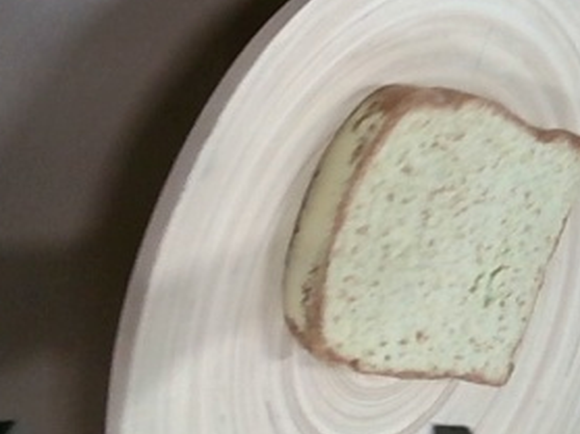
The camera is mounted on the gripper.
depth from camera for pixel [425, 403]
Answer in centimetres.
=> 36 centimetres
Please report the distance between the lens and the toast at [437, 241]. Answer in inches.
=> 12 inches
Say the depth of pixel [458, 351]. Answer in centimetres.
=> 33 centimetres
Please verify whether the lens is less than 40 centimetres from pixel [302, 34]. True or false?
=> true
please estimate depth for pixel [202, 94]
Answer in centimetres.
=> 26 centimetres
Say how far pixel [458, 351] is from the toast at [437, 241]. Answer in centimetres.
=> 6 centimetres
